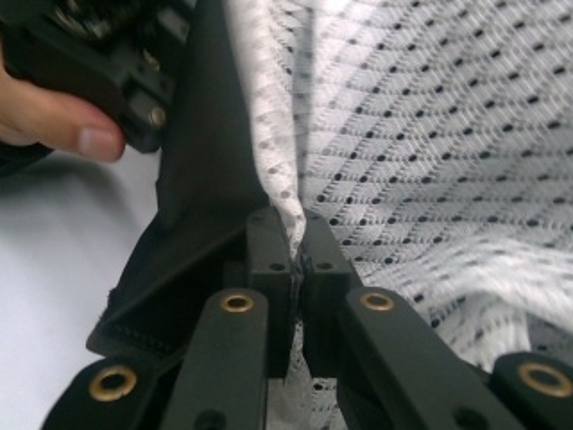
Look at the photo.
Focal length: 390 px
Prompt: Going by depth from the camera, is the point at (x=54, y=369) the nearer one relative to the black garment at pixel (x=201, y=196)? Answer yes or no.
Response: no

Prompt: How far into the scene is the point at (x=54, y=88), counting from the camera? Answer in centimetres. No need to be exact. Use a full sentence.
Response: In this image, the depth of the point at (x=54, y=88) is roughly 13 centimetres.

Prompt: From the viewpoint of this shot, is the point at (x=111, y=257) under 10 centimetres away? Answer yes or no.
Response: no

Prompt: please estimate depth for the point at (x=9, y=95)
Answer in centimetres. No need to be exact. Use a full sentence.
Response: The point at (x=9, y=95) has a depth from the camera of 13 centimetres.

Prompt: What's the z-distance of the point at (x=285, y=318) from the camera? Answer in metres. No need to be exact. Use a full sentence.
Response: In this image, the depth of the point at (x=285, y=318) is roughly 0.08 metres.

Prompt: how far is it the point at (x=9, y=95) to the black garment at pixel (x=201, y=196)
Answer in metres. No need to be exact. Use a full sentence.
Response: The distance from the point at (x=9, y=95) to the black garment at pixel (x=201, y=196) is 0.08 metres.

